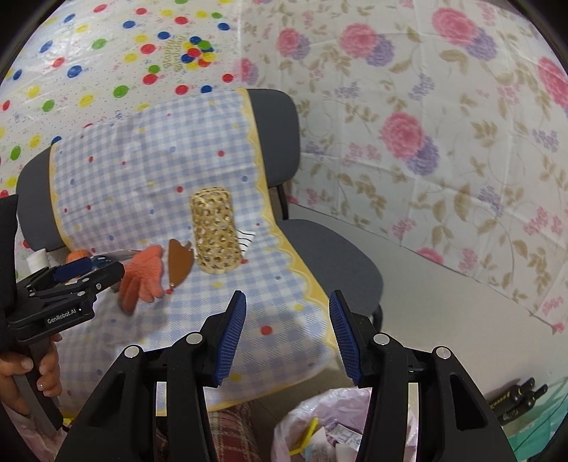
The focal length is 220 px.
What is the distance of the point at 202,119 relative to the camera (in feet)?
1.433

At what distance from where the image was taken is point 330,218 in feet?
2.204

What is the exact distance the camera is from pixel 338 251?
15.81 inches

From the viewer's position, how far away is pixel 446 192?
14.80 inches

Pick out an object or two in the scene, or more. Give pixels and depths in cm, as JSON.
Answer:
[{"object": "basket", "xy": [214, 235], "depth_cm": 33.6}, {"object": "checked worktop", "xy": [291, 302], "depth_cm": 30.4}, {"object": "trash bin", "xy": [323, 421], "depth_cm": 36.5}]

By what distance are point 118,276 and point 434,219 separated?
0.573m

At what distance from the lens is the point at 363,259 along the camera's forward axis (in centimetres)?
37.6

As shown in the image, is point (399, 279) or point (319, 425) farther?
point (399, 279)

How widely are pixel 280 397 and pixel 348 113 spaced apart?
2.780 ft

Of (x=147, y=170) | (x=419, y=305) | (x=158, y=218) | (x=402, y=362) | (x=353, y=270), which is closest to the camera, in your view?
(x=402, y=362)

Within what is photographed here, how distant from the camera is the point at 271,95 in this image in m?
0.475

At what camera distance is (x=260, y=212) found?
541mm

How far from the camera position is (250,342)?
0.250m

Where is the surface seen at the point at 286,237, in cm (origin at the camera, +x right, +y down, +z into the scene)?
(0.0, -1.0, 46.8)

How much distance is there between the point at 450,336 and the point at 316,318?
510mm

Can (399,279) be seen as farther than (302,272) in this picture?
Yes

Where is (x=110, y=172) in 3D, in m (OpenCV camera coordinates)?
(-0.405, -0.160, 0.365)

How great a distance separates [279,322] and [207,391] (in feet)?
0.471
